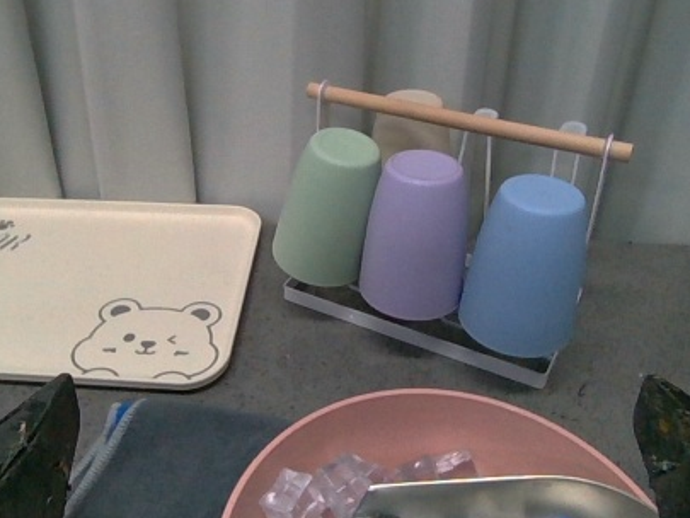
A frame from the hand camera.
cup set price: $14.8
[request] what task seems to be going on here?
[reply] scooping ice cubes
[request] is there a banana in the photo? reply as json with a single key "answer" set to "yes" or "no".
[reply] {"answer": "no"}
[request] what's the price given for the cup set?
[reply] the cup set is priced at $14.8.
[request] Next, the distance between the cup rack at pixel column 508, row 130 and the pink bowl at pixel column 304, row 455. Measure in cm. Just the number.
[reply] 29.0
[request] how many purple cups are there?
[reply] there is one purple cup.
